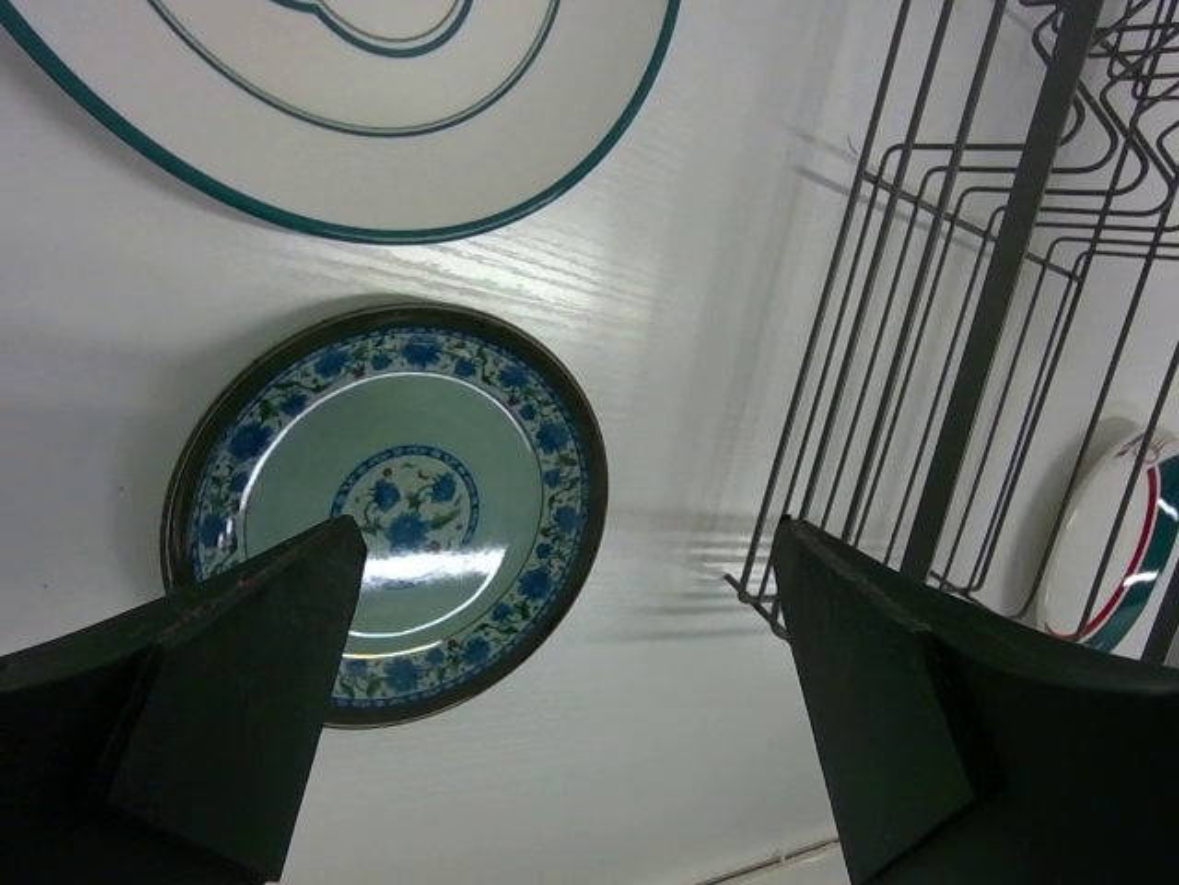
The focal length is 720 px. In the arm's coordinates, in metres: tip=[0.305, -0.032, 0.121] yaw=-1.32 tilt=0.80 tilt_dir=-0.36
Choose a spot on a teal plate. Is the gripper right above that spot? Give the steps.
Teal plate: pixel (428, 423)
Going straight down, the gripper lands at: (402, 430)
Offset right in the image ≈ 0.009 m
Offset up in the image ≈ 0.002 m
Image right, in the arm's axes = (cos(yaw), sin(yaw)) = (cos(-1.32), sin(-1.32)) = (0.248, -0.969)
Image up, in the arm's axes = (-sin(yaw), cos(yaw)) = (0.969, 0.248)
Move = offset right · image right + offset up · image up = 0.009 · (0.248, -0.969) + 0.002 · (0.969, 0.248) = (0.004, -0.008) m
New position = tip + move = (0.305, -0.032) + (0.004, -0.008) = (0.309, -0.040) m
Distance to move = √(0.004² + (-0.008)²) = 0.009 m
Lined up (within 0.02 m)? 0.009 < 0.02, so yes
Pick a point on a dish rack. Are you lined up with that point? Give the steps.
Dish rack: pixel (988, 327)
Going straight down, the gripper lands at: (402, 430)
Offset right in the image ≈ 0.157 m
Offset up in the image ≈ 0.034 m
Image right, in the arm's axes = (cos(yaw), sin(yaw)) = (cos(-1.32), sin(-1.32)) = (0.248, -0.969)
Image up, in the arm's axes = (-sin(yaw), cos(yaw)) = (0.969, 0.248)
Move = offset right · image right + offset up · image up = 0.157 · (0.248, -0.969) + 0.034 · (0.969, 0.248) = (0.072, -0.144) m
New position = tip + move = (0.305, -0.032) + (0.072, -0.144) = (0.377, -0.176) m
Distance to move = √(0.072² + (-0.144)²) = 0.161 m
Lined up (within 0.02 m)? 0.161 ≥ 0.02, so no
